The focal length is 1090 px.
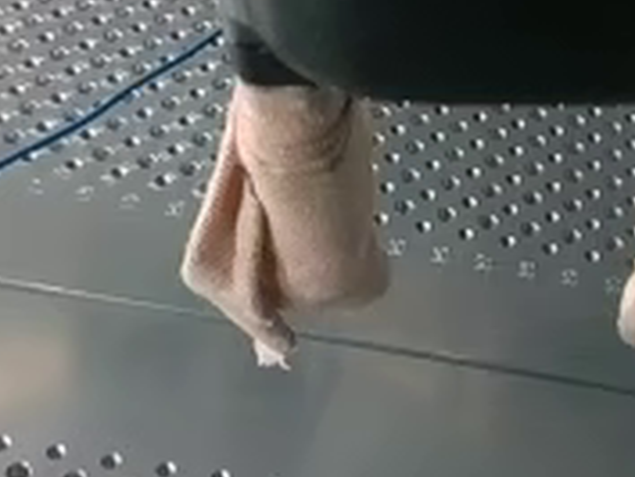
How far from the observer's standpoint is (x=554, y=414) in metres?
0.44

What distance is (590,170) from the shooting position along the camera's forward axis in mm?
526

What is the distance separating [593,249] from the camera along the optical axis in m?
0.49

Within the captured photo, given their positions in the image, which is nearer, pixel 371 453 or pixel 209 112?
pixel 371 453

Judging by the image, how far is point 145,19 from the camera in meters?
0.58

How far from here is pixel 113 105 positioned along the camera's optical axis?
0.52m

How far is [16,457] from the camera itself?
41.5 centimetres

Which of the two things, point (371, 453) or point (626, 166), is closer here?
point (371, 453)

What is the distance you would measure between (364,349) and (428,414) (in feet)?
0.13

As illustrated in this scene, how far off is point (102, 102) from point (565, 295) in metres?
0.24

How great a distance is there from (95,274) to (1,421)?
2.90 inches

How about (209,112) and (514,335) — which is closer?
(514,335)

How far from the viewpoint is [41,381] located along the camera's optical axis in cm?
43.6

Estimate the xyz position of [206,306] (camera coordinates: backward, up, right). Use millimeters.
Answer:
(-461, -28, -45)

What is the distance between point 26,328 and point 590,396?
0.23 metres

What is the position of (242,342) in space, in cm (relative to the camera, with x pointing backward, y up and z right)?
(-45.1, -4.2, -3.0)

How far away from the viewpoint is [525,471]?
0.42m

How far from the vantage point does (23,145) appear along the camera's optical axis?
51.4 centimetres

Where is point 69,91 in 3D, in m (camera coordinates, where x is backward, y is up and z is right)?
(-0.539, 0.071, -0.117)

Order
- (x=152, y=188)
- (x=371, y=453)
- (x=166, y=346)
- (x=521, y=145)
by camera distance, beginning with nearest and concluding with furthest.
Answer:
(x=371, y=453), (x=166, y=346), (x=152, y=188), (x=521, y=145)

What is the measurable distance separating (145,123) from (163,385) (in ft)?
0.48

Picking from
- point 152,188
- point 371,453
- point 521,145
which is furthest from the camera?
point 521,145

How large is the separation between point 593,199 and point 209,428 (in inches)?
8.48
